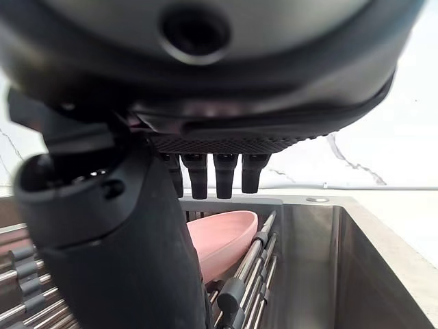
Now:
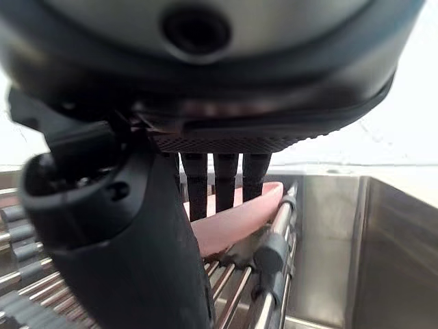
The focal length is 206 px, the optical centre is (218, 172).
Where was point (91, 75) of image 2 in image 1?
on the gripper
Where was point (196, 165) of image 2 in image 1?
on the gripper
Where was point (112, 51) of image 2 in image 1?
on the gripper
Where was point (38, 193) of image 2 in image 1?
on the gripper
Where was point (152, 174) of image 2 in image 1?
on the gripper
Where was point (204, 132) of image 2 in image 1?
on the gripper
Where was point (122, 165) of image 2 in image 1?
on the gripper
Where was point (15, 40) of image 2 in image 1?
on the gripper
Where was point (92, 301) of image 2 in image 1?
on the gripper
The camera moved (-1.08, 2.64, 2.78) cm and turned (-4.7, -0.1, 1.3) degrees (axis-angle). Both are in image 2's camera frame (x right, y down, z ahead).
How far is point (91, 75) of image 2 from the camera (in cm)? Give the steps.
Match in image 1: it moves with the camera, so can't triangulate
Estimated depth ≈ 4.4 cm
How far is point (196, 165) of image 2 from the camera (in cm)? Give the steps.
Match in image 1: it moves with the camera, so can't triangulate
Estimated depth ≈ 13.2 cm
